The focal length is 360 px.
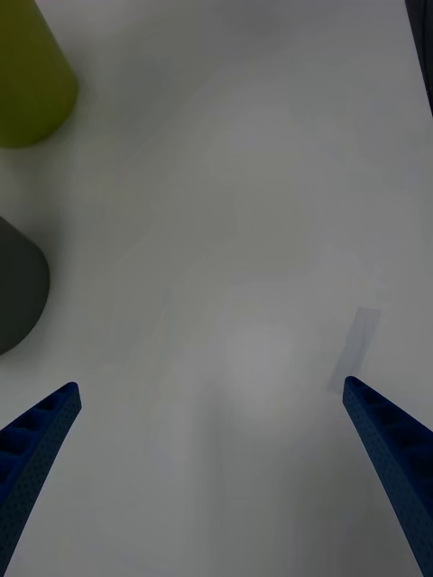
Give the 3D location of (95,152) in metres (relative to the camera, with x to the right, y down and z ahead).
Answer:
(-0.157, -0.180, 0.460)

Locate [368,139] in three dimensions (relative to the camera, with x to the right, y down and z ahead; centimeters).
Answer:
(16.8, -16.6, 38.6)

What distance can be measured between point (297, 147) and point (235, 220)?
112mm

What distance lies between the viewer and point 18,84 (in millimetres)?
404

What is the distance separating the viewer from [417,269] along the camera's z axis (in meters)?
0.332

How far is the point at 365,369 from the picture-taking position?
12.36 inches

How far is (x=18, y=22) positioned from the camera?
0.371 metres

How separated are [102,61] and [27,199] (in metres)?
0.232

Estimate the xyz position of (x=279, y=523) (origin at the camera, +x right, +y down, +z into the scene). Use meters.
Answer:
(0.052, 0.190, 0.287)

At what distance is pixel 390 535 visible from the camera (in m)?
0.269

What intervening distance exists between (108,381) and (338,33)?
0.494 metres

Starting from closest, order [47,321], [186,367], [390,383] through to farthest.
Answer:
[390,383] < [186,367] < [47,321]

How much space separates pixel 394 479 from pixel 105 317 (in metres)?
0.328

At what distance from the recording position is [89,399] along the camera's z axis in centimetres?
36.0

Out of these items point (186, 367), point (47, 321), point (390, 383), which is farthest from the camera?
point (47, 321)

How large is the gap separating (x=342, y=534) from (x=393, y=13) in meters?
0.565

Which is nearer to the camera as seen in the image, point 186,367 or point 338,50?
point 186,367

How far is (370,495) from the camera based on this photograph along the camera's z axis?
279 mm

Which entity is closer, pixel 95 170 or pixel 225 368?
pixel 225 368

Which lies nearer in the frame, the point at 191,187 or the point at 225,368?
the point at 225,368

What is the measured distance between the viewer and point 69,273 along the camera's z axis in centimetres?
41.3

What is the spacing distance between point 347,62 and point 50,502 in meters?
0.579

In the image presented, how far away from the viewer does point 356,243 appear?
35.3cm
